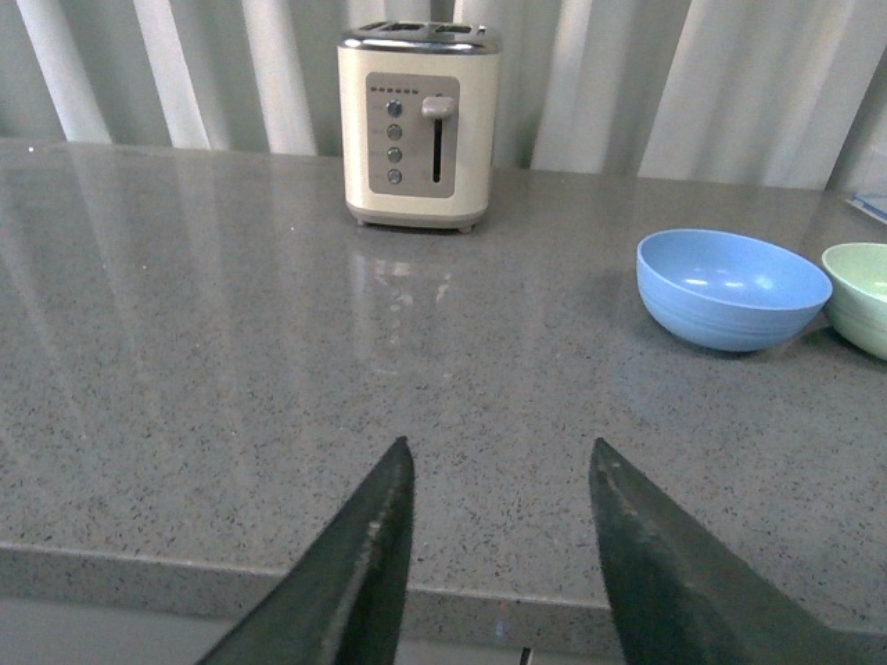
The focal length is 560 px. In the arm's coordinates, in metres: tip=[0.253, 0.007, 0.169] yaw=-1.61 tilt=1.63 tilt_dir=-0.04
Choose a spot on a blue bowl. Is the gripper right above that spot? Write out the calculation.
Blue bowl: pixel (743, 283)
Where the gripper would land: below the image
Error right in the image ≈ 0.237 m
Error up in the image ≈ 0.334 m
Image right, in the arm's axes = (cos(yaw), sin(yaw)) = (cos(-1.61), sin(-1.61)) = (-0.039, -0.999)
Image up, in the arm's axes = (-sin(yaw), cos(yaw)) = (0.999, -0.039)
Move = error right × image right + error up × image up = 0.237 × (-0.039, -0.999) + 0.334 × (0.999, -0.039) = (0.324, -0.250) m
New position = tip + move = (0.253, 0.007) + (0.324, -0.250) = (0.577, -0.243) m
Length of the move = √(0.324² + (-0.250)²) = 0.409 m
Lined up (within 0.02 m)? 0.409 ≥ 0.02, so no
